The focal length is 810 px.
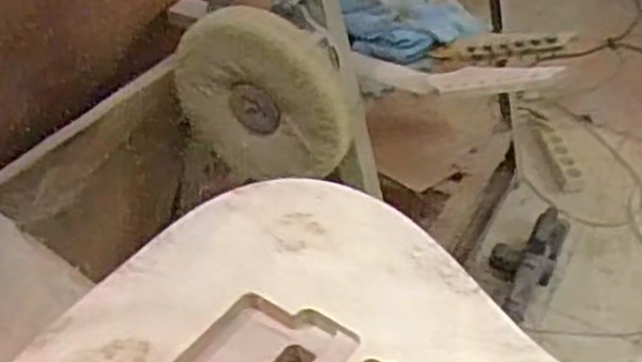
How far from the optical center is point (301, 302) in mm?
469

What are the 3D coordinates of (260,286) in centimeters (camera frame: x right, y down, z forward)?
(-3.5, 6.2, 47.6)

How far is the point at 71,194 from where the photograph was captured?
1.19m

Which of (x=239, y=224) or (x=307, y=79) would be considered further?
(x=307, y=79)

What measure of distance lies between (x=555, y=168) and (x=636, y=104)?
456 mm

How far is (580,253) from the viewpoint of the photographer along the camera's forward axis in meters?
1.82

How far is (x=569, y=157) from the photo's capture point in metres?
2.03

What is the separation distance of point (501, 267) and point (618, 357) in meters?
0.29

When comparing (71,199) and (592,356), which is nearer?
(71,199)

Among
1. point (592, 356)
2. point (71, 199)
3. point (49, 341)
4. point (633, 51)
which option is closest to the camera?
point (49, 341)

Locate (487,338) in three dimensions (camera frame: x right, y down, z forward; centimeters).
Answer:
(9.3, 8.8, 45.9)

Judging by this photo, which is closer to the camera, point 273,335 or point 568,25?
point 273,335

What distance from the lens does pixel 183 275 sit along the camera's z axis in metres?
0.48

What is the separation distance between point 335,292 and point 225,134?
2.197 ft

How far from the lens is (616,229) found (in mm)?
1877

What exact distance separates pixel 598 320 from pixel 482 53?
2.447 ft

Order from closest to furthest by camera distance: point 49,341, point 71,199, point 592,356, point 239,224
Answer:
point 49,341 → point 239,224 → point 71,199 → point 592,356

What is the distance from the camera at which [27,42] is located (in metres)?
1.23

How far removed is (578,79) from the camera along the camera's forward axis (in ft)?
7.54

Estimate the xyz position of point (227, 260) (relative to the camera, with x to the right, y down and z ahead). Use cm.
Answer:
(-5.7, 4.8, 49.0)

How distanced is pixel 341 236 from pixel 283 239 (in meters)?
0.04

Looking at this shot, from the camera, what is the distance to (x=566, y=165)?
79.04 inches

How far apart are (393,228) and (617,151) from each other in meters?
1.69
